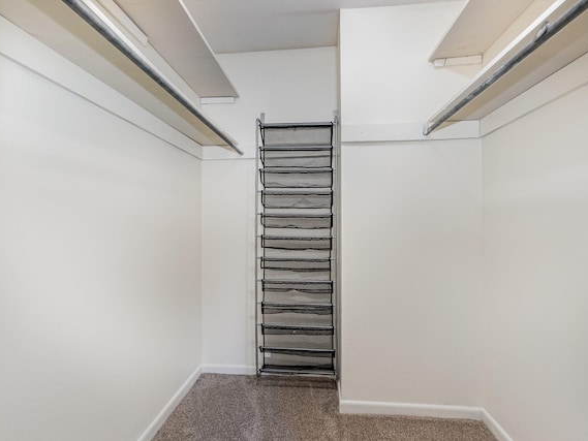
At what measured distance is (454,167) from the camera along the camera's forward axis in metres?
1.74

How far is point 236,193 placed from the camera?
7.44 ft

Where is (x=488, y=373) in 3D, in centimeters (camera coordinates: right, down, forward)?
(126, 99, 165)

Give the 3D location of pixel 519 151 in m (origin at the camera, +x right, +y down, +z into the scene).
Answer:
(1.23, -0.38, 1.39)

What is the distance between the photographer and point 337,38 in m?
2.07

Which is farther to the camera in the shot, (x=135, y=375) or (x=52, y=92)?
(x=135, y=375)

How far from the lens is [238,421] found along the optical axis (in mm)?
1724

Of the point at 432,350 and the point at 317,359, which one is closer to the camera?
the point at 432,350

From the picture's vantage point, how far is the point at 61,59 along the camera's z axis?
3.48ft

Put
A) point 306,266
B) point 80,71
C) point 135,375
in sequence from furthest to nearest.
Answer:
point 306,266, point 135,375, point 80,71

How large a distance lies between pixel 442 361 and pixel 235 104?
253 centimetres

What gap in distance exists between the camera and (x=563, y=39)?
100 centimetres

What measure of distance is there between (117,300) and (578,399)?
2126 millimetres

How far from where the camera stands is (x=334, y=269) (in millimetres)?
2120

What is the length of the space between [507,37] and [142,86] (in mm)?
2041

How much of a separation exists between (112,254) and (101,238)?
4.1 inches

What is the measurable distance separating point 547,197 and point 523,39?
0.72 meters

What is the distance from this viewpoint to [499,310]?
61.0 inches

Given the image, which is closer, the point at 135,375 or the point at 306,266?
the point at 135,375

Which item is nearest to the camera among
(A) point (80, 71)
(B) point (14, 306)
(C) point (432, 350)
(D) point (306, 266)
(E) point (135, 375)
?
(B) point (14, 306)

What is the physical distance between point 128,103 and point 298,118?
1246 mm

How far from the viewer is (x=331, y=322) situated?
214 centimetres

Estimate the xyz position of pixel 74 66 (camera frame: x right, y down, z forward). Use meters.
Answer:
(-0.90, -0.63, 1.12)
